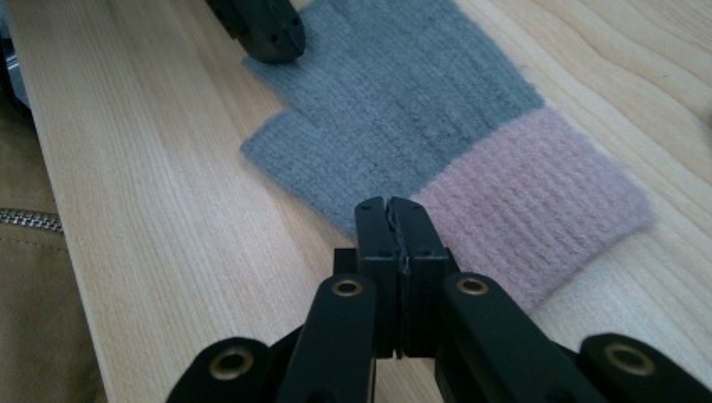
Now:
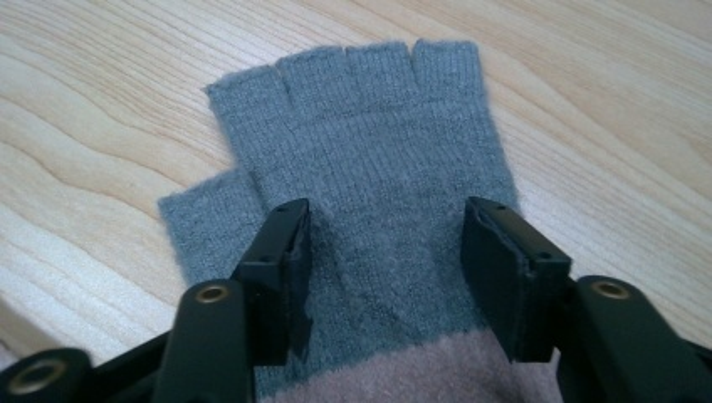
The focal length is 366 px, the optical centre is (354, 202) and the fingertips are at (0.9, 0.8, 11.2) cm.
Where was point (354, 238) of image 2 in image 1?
out of view
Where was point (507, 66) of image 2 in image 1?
out of view
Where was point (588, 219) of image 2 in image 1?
out of view
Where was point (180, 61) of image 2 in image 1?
out of view
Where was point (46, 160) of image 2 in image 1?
[588, 36]
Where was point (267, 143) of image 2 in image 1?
out of view
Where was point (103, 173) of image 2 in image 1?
[638, 60]
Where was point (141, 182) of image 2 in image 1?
[674, 76]
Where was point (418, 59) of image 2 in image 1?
out of view
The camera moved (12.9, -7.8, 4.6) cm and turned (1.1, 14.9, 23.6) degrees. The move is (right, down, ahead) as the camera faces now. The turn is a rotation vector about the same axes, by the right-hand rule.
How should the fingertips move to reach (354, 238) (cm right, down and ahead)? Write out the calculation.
In image 1: out of view, so can't triangulate
Depth ≈ 9.8 cm
Right of the camera = (x − centre x) × depth / focal length = (354 − 354) × 9.8 / 366 = 0.0 cm
Down from the camera = (y − centre y) × depth / focal length = (238 − 202) × 9.8 / 366 = 1.0 cm
From the fingertips = (right, down, depth) − fingertips = (0.0, 1.0, 9.8) − (0.9, 0.8, 11.2) = (-0.9, 0.2, -1.4) cm
If I closed now, would that point be between the fingertips? yes
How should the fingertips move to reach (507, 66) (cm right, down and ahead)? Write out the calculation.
In image 1: out of view, so can't triangulate
Depth ≈ 14.1 cm
Right of the camera = (x − centre x) × depth / focal length = (507 − 354) × 14.1 / 366 = 5.9 cm
Down from the camera = (y − centre y) × depth / focal length = (66 − 202) × 14.1 / 366 = -5.2 cm
From the fingertips = (right, down, depth) − fingertips = (5.9, -5.2, 14.1) − (0.9, 0.8, 11.2) = (5.0, -6.0, 2.9) cm
If I closed now, would that point be between the fingertips? no
